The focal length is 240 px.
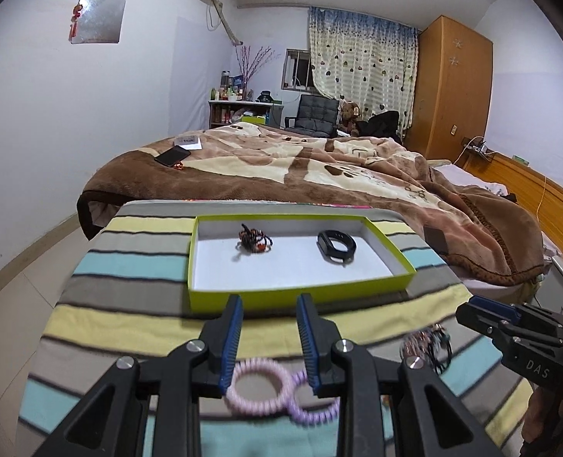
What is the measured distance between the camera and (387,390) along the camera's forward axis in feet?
0.205

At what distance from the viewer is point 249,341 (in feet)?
0.653

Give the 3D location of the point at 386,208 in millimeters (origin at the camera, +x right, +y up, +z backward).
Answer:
(333, 66, -697)

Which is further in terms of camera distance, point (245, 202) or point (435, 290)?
point (245, 202)

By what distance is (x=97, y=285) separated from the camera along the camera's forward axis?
0.213m

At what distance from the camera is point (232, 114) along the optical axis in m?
2.435

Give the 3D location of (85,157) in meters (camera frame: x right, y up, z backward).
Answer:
(-1.192, 0.462, -1.039)

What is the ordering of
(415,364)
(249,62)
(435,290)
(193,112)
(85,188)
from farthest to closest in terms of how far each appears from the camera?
(249,62) > (193,112) > (85,188) > (435,290) > (415,364)

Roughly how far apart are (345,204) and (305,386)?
23.55 inches

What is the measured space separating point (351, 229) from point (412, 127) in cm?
237.7

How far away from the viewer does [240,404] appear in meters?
0.144

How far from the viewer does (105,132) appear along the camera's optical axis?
1.136 meters

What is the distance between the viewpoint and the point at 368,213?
0.485 meters

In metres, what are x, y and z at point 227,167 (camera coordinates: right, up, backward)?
(-0.188, 0.218, -0.806)

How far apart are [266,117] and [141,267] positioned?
7.773 feet

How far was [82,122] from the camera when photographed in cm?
92.7

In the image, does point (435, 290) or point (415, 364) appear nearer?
point (415, 364)

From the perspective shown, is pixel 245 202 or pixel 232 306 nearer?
pixel 232 306

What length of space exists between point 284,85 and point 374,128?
3.853ft

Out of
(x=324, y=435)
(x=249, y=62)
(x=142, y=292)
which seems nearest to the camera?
(x=324, y=435)

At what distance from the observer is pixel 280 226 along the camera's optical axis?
36.0 centimetres

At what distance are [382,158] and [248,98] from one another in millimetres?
1944

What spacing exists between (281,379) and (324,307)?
99 mm
